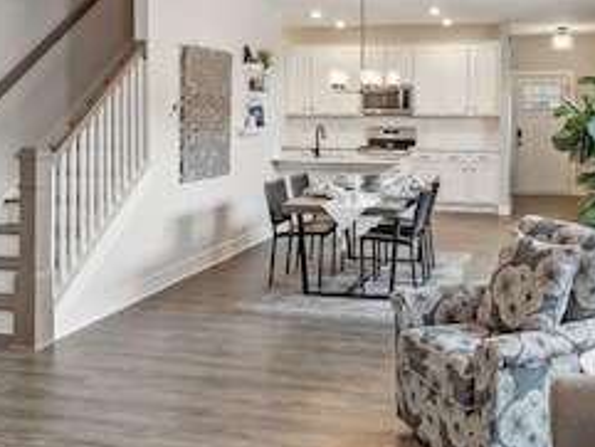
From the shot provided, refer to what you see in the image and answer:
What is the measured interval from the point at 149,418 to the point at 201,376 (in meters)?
0.54

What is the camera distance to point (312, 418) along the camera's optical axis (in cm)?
354

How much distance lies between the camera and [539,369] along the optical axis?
2741 millimetres

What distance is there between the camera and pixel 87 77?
658cm

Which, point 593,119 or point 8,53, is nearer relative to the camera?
point 593,119

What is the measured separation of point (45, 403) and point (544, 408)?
245 centimetres

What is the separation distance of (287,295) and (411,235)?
42.9 inches

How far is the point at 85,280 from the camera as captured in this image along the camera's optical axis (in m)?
5.16

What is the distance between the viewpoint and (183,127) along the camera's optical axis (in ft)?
20.6

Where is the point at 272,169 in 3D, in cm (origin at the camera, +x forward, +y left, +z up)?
(855, 26, 68)

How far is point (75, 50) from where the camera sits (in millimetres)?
6417

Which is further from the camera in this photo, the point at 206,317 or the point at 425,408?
the point at 206,317

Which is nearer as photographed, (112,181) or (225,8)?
(112,181)

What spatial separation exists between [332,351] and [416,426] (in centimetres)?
133

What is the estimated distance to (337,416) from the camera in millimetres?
3553

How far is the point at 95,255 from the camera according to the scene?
207 inches

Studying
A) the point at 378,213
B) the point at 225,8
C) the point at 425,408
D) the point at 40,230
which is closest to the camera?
the point at 425,408

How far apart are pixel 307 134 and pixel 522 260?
7.99m

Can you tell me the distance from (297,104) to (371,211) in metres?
5.23

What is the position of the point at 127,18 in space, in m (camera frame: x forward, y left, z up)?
(6.55, 1.53, 1.90)

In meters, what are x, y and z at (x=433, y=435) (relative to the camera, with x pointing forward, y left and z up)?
(3.05, -0.58, -0.86)

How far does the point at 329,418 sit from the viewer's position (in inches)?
139

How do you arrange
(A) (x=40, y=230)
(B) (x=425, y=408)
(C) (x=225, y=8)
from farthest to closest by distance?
(C) (x=225, y=8), (A) (x=40, y=230), (B) (x=425, y=408)
